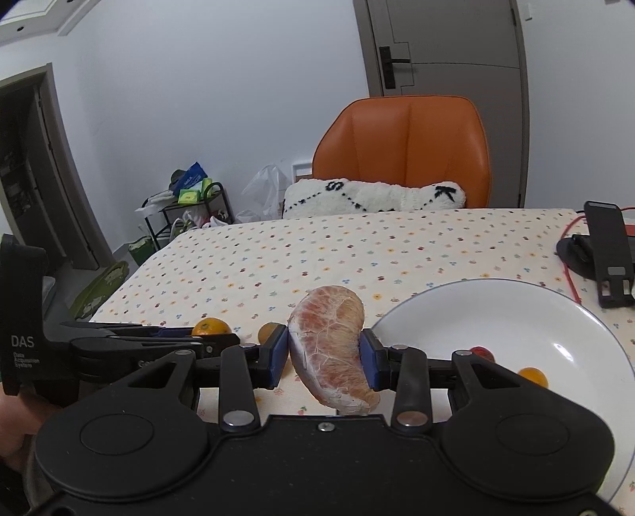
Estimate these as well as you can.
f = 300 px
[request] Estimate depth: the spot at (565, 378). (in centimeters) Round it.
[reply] The image puts the spot at (565, 378) at a depth of 15cm.
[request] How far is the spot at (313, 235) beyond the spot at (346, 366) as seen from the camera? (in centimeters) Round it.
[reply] The spot at (313, 235) is farther from the camera than the spot at (346, 366) by 30cm.
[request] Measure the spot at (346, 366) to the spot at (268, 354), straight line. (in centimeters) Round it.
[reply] In the real scene, the spot at (346, 366) and the spot at (268, 354) are separated by 3cm, point to point.
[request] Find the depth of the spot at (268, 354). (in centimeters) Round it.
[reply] The camera's distance to the spot at (268, 354) comes out to 10cm.
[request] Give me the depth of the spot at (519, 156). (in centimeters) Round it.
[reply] Relative to the camera, the spot at (519, 156) sits at a depth of 135cm.
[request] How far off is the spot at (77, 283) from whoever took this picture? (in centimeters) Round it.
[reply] From the lens, the spot at (77, 283) is about 213cm away.
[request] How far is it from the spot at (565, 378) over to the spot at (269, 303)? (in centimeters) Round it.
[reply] In the real scene, the spot at (565, 378) and the spot at (269, 303) are separated by 28cm, point to point.
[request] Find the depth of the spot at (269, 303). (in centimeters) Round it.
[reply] Measured from the camera, the spot at (269, 303) is 31cm away.
